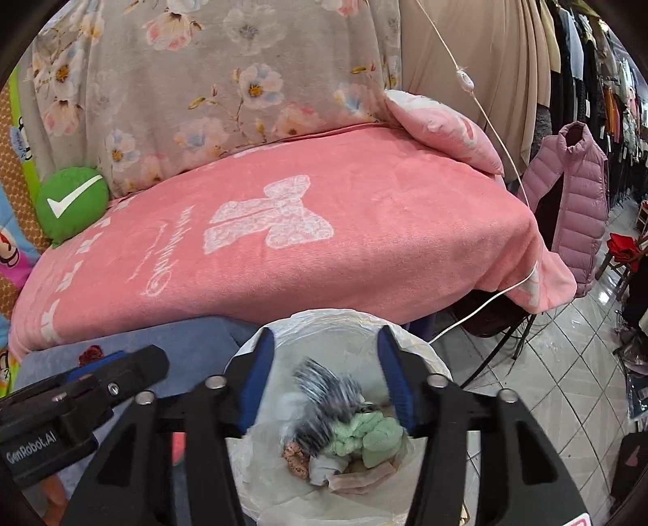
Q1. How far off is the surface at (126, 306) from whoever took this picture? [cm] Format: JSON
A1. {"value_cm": 31.7}

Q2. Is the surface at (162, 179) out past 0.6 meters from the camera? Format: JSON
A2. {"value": true}

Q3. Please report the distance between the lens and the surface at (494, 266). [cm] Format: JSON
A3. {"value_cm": 45.6}

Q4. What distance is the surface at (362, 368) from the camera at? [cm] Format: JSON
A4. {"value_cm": 33.6}

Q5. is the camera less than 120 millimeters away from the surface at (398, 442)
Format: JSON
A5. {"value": false}

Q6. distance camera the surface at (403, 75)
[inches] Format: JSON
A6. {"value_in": 27.5}

